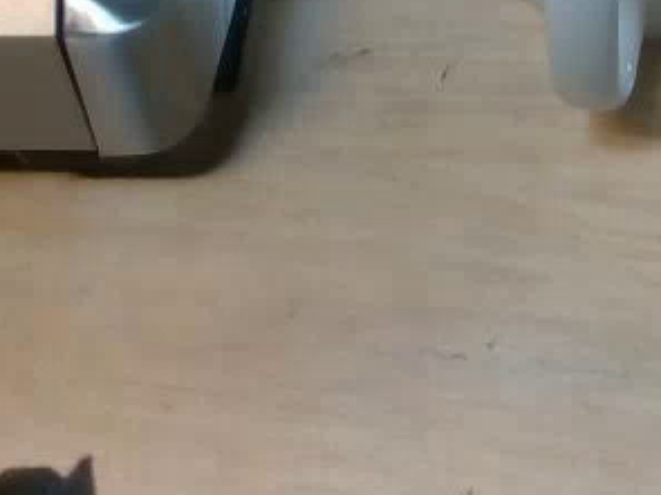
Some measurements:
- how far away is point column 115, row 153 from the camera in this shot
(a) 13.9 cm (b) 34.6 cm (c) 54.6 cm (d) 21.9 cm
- b
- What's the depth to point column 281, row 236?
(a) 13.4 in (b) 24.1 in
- a
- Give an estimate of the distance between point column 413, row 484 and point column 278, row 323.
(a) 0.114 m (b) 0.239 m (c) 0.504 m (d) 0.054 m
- d
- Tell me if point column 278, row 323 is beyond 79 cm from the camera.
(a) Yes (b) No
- b
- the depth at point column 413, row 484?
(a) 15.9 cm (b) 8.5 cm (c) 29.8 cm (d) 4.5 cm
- c
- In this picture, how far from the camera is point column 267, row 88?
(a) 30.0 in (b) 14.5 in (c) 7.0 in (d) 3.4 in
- b
